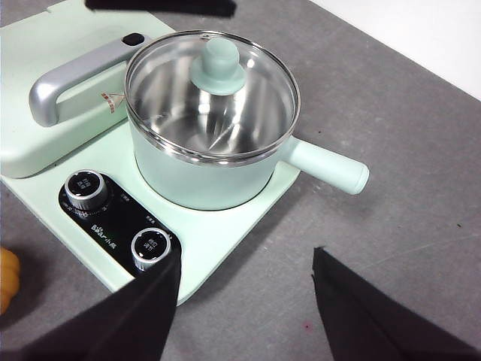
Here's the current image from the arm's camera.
distance from fingertips to the steamer @ [204, 173]?
Answer:
~0.168 m
